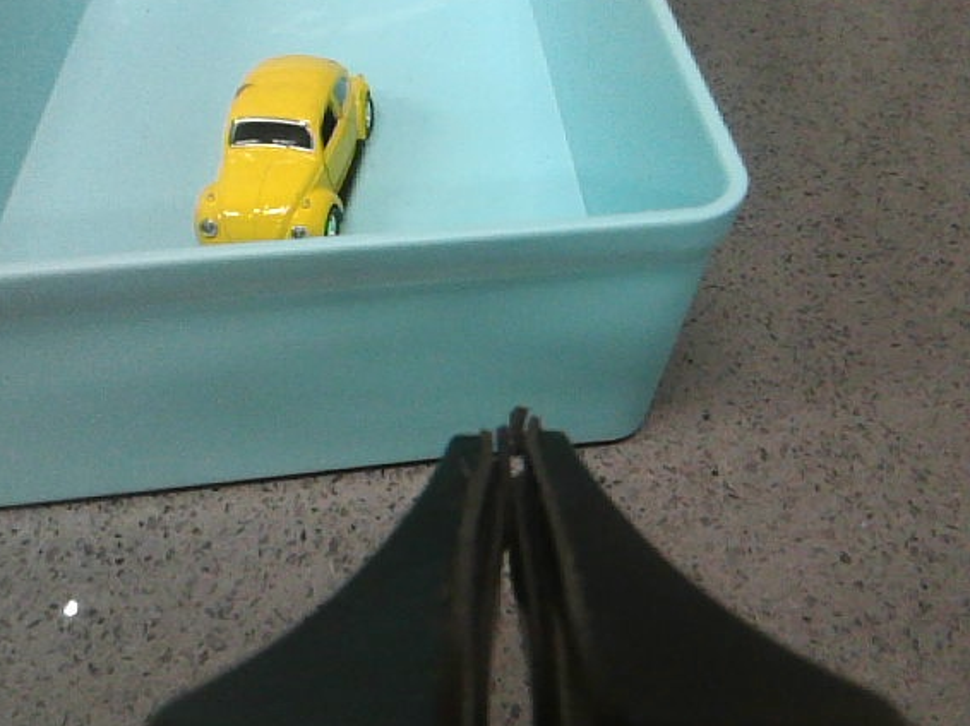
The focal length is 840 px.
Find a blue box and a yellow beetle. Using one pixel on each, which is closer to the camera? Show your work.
Blue box: at (549, 190), depth ≈ 33.1 cm
Yellow beetle: at (302, 113), depth ≈ 29.8 cm
Depths: 29.8 < 33.1
Answer: yellow beetle
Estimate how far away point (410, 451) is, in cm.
24.1
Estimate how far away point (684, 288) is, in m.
0.196
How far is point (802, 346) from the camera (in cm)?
28.1
